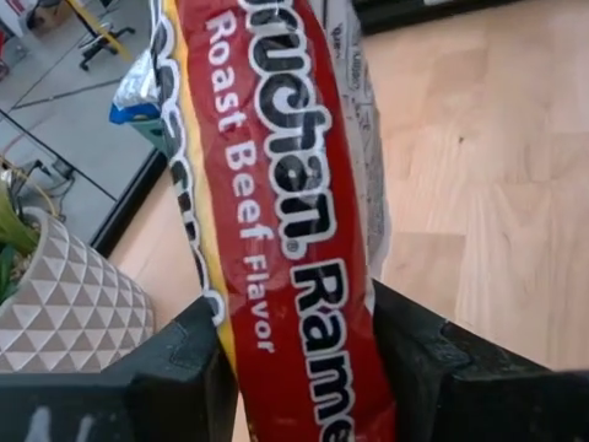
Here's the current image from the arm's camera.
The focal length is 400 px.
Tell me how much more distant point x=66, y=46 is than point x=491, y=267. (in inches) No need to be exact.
176 in
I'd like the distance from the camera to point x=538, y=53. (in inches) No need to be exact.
14 in
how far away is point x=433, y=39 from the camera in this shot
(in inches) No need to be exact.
17 in
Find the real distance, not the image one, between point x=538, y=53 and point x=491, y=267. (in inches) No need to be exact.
8 in
